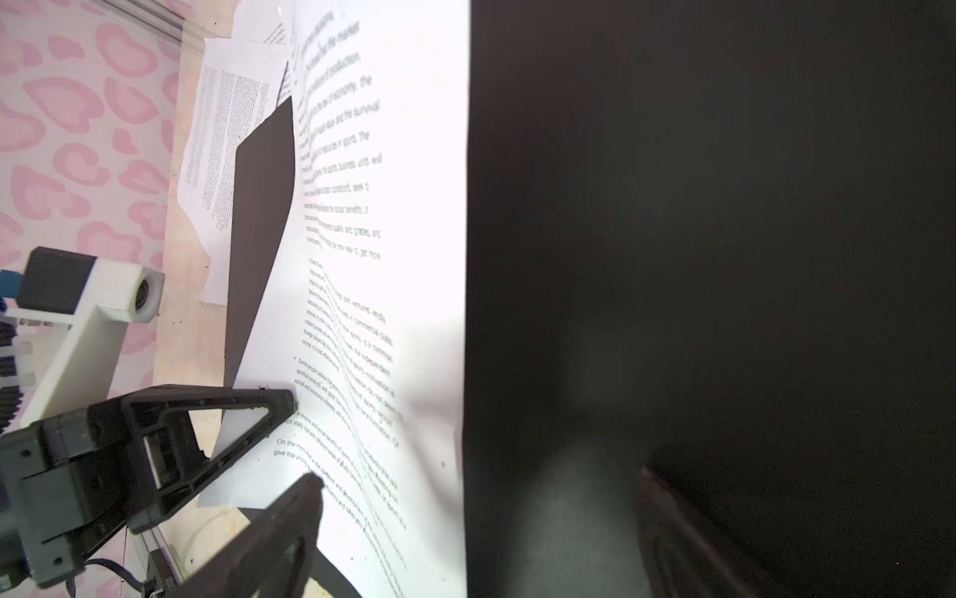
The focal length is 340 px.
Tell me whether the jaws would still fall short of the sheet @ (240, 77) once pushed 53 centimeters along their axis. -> No
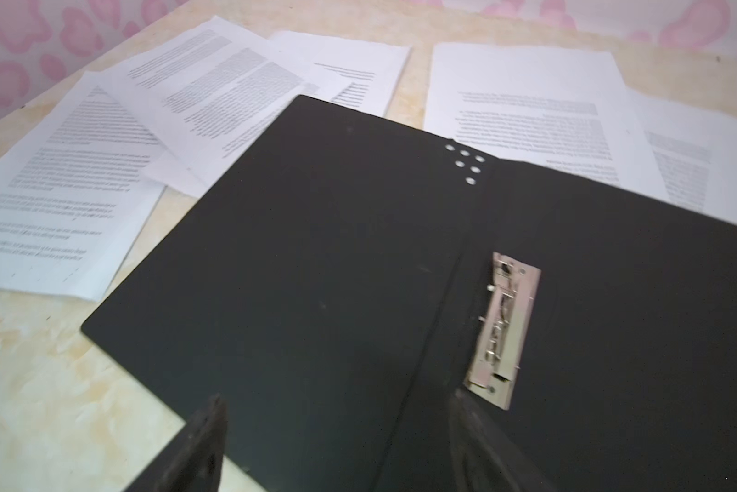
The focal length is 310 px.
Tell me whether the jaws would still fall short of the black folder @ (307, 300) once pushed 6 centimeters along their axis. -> Yes
